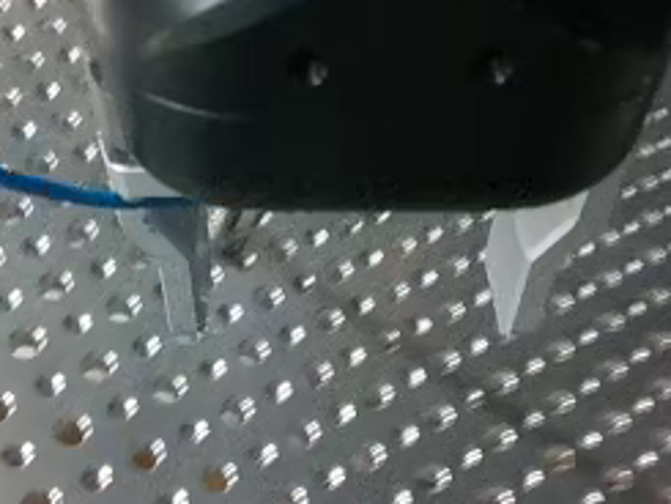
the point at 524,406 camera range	26.7 cm
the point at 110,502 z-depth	20.5 cm
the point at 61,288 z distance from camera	23.3 cm
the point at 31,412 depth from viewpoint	21.1 cm
